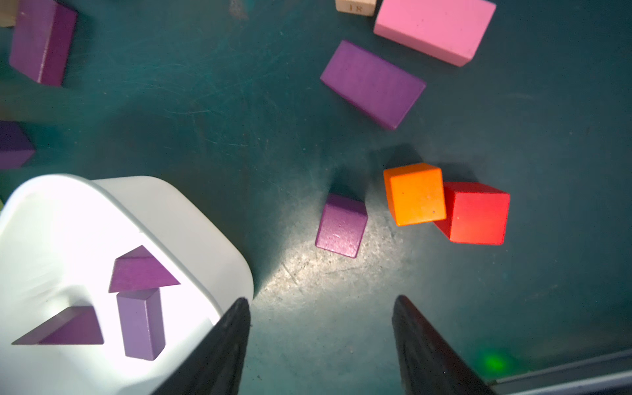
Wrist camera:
Counting objects from the left edge of the photo, would the purple cube near x=369, y=81 be counted before the red cube near x=477, y=204?
(A) yes
(B) no

(A)

After a horizontal flip of this frame, like a selfie preview, where would the shallow white plastic storage bin near x=73, y=221 appear: right or left?
(A) right
(B) left

(A)

If you're looking at the red cube near x=477, y=204 in the image and want to look at the purple cube near x=369, y=81 next, which way do you shift your gaze, right or left?
(A) right
(B) left

(B)

If I push the orange cube near x=413, y=183 from its right side, will it move away from the centre or toward the centre of the photo?
(A) toward the centre
(B) away from the centre

(A)

